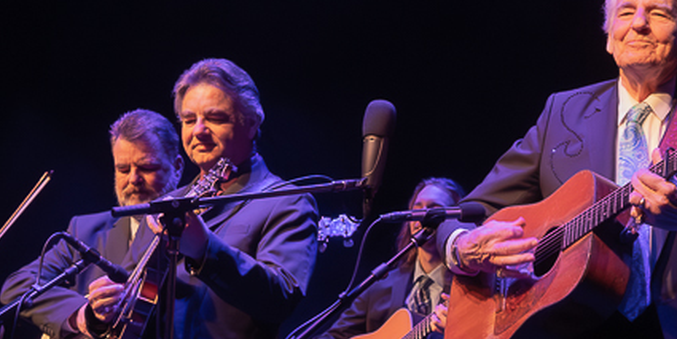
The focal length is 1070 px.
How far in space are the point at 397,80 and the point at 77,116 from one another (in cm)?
186

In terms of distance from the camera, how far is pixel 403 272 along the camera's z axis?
4399 millimetres

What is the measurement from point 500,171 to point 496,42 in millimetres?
2981

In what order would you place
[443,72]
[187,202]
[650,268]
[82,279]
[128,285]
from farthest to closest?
[443,72]
[82,279]
[128,285]
[187,202]
[650,268]

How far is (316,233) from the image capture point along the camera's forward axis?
3820mm

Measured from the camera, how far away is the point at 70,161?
20.4 feet

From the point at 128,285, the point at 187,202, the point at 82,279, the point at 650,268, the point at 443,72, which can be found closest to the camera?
the point at 650,268

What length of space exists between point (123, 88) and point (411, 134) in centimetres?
172

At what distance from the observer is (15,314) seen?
4.01 metres

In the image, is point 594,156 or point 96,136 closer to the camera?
point 594,156

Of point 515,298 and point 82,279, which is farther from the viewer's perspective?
point 82,279

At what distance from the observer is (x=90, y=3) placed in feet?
20.8

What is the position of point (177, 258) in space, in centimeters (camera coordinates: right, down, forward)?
(-46, 26, 312)

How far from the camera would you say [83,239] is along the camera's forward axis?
14.0 feet

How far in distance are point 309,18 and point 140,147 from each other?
183 centimetres

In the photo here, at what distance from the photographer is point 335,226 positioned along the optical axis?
17.2 ft

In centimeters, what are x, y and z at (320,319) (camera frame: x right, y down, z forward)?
(-6, 52, 372)

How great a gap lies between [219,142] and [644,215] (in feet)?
6.64

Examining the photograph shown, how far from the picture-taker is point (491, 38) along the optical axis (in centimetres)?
562

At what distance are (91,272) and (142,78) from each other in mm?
2117

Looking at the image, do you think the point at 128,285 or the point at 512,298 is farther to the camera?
the point at 128,285

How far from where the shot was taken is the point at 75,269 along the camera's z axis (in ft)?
12.7

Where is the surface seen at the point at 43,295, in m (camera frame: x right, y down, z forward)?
(-1.12, 0.48, 4.17)
